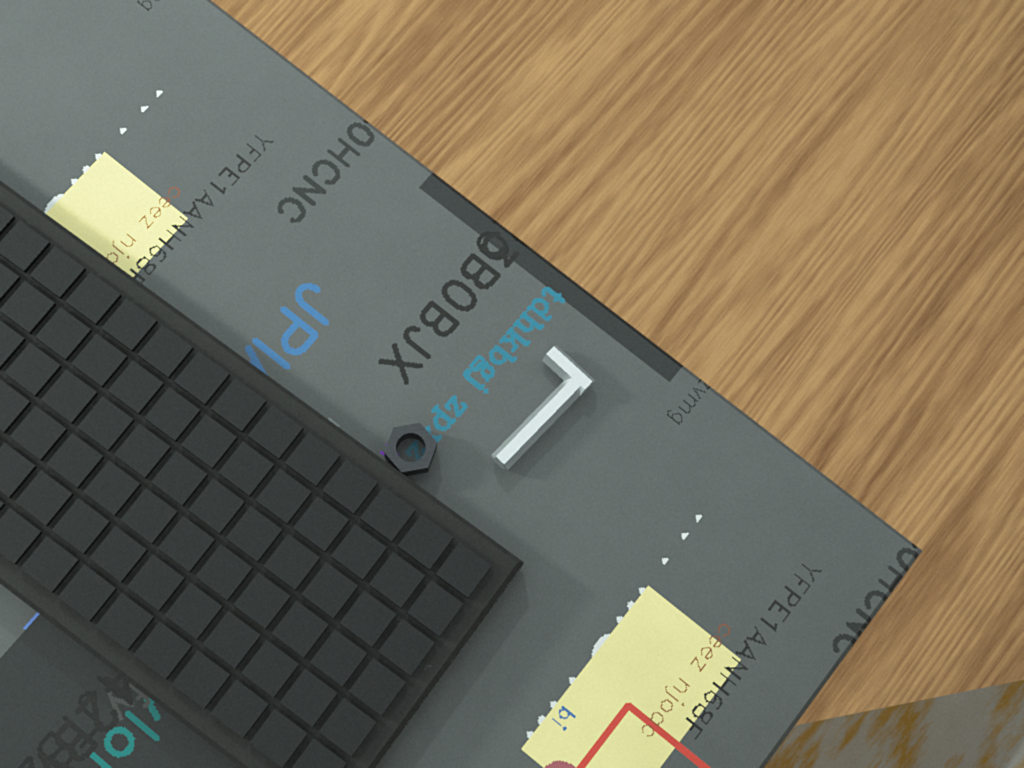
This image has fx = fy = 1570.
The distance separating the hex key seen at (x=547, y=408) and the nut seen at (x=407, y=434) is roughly 2.3 in.
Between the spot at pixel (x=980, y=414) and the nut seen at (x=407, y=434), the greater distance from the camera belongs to the spot at pixel (x=980, y=414).
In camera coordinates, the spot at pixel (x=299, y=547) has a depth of 24.6 in.
